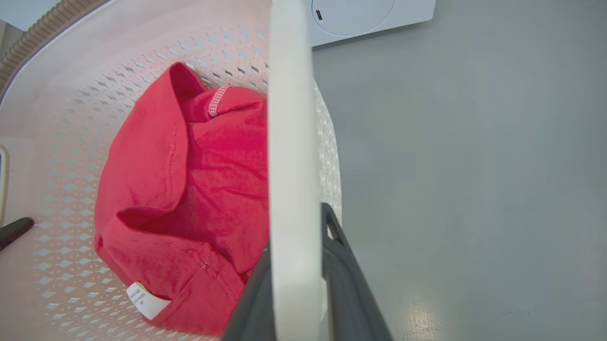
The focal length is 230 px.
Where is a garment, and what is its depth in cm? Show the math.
Position in the image: (182, 216)
Opposite edges: (151, 292), (229, 86)
Span in pixels = sqrt((229 - 151)^2 + (292 - 86)^2) = 220 px
Actual span: about 15.7 cm
Distance from the camera = focal length * actual span / span in pixels = 230 * 15.7 / 220 = 16.4 cm
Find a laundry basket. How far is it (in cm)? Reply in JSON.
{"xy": [81, 67], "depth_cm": 17.1}
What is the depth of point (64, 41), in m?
0.150
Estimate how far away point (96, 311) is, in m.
0.196
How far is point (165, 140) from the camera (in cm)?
17.1
